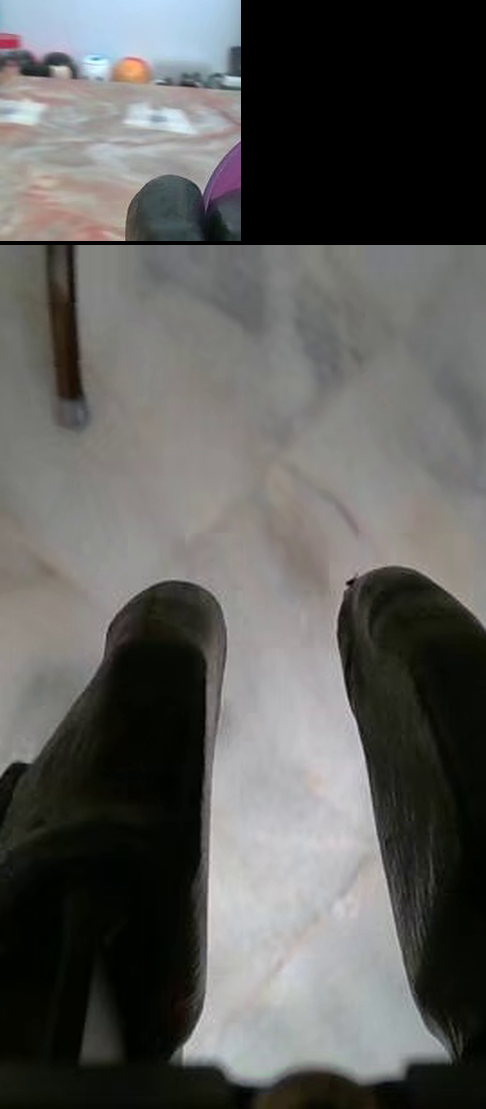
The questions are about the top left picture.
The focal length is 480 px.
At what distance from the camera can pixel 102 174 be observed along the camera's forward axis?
506 mm

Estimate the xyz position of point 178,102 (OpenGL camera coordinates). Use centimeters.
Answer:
(9.9, 3.0, -80.4)

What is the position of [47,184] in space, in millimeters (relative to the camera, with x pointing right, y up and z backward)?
(-73, -65, -479)

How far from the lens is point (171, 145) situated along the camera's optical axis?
0.596 meters

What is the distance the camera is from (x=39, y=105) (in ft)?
2.419

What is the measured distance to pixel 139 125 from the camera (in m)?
0.667

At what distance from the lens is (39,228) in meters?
0.395

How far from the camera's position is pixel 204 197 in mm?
103

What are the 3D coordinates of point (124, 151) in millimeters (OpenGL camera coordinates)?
(6, -38, -571)

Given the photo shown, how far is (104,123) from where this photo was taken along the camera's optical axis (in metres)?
0.670

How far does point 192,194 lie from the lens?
0.324ft

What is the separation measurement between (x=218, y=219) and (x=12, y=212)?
36.0 cm

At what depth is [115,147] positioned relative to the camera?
58.2 cm

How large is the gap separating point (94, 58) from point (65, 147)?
82.2 centimetres
